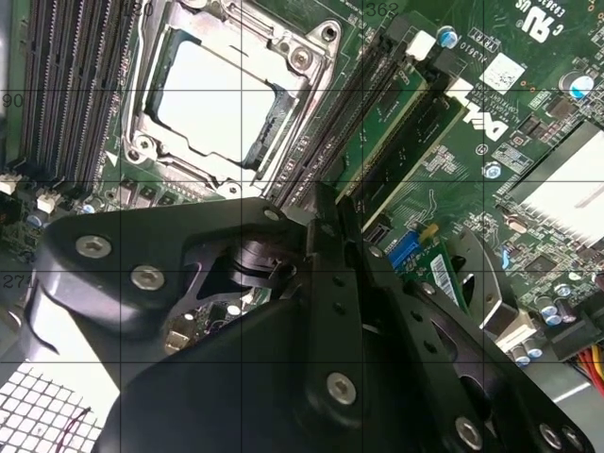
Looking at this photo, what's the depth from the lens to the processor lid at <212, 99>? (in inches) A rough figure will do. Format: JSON {"answer_in": 6}
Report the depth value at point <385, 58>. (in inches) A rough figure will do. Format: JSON {"answer_in": 6}
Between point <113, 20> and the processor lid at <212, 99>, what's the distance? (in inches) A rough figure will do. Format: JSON {"answer_in": 2}
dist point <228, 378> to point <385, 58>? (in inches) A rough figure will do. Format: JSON {"answer_in": 5}
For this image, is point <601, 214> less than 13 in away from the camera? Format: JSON {"answer": true}
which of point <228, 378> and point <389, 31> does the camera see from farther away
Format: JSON {"answer": "point <389, 31>"}
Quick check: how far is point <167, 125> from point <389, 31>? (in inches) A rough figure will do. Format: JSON {"answer_in": 4}
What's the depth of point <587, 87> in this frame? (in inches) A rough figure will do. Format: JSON {"answer_in": 5}
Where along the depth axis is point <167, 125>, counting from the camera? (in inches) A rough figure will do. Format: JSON {"answer_in": 7}
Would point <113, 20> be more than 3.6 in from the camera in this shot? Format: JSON {"answer": true}
